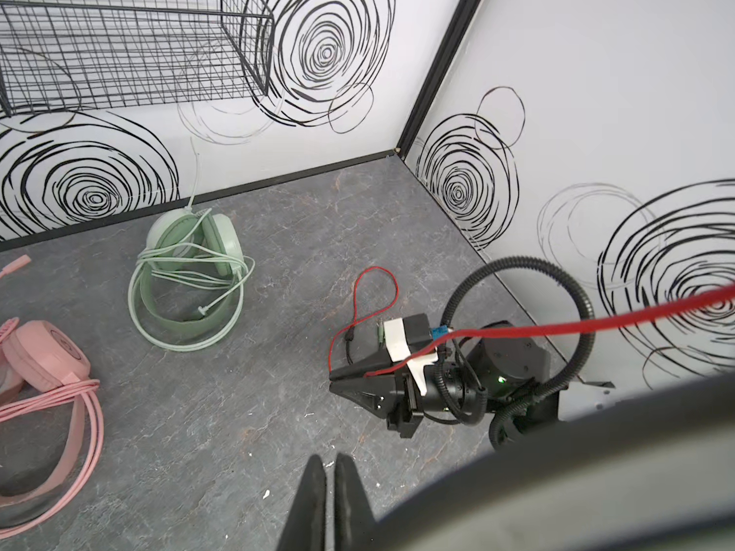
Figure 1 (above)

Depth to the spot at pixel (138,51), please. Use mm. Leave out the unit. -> 455
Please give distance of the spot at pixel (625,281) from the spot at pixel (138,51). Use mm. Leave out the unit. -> 901
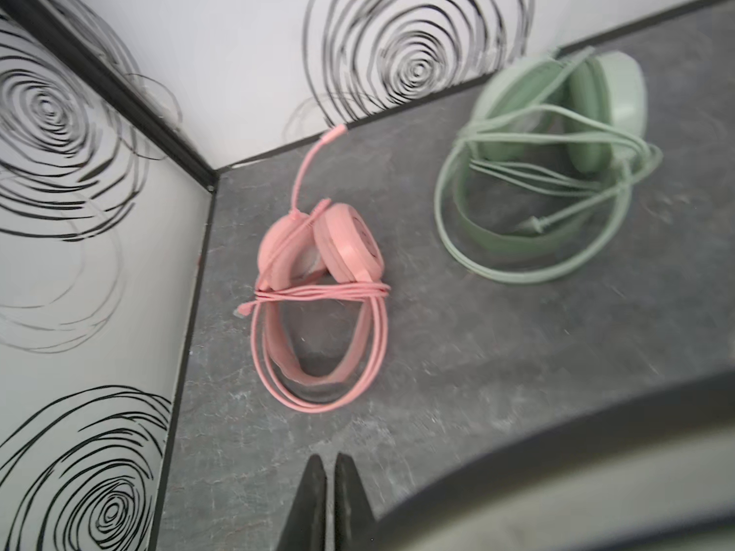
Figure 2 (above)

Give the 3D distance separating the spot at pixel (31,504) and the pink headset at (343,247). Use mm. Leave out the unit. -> 436
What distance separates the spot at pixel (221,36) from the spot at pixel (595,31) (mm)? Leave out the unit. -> 515
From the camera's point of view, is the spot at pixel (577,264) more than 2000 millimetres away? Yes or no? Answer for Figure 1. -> no
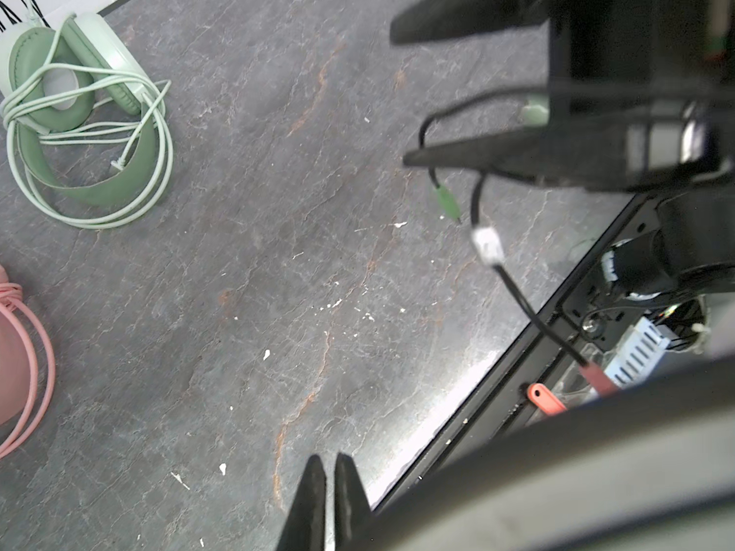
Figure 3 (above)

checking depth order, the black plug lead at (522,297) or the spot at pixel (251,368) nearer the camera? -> spot at pixel (251,368)
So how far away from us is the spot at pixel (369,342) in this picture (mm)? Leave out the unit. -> 384
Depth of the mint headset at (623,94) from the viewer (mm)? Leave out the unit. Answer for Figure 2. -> 318
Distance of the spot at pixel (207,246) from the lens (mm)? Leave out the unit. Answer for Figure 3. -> 387
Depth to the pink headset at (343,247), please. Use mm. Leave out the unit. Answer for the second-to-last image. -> 349
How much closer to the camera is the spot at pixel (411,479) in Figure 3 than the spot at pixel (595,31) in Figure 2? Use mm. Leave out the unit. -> 132
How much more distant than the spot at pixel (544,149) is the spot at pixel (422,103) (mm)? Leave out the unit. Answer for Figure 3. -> 354
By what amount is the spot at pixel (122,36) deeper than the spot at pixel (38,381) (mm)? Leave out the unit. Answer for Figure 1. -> 79
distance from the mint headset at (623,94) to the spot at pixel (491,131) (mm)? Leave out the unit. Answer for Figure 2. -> 106
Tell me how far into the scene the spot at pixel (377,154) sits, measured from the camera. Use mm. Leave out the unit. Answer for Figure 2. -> 505
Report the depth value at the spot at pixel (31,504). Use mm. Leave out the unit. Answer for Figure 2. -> 321
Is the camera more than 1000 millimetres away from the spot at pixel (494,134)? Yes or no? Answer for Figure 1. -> no
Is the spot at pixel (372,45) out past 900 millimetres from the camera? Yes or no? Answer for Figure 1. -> no
